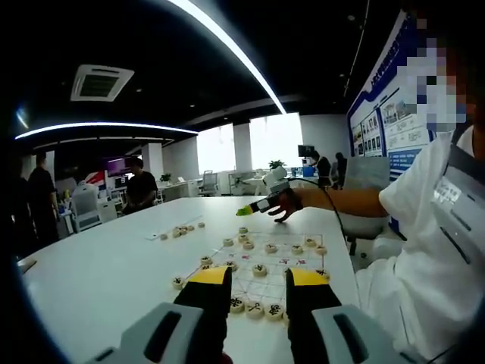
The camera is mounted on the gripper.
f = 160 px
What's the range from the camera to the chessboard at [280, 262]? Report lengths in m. 0.316 m
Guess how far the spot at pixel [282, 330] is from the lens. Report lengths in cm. 15.0 cm
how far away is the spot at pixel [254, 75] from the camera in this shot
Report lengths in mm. 2140 mm
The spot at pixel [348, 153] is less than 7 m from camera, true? yes
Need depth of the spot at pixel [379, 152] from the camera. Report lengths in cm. 214.4 cm
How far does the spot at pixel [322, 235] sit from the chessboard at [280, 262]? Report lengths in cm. 16.7 cm
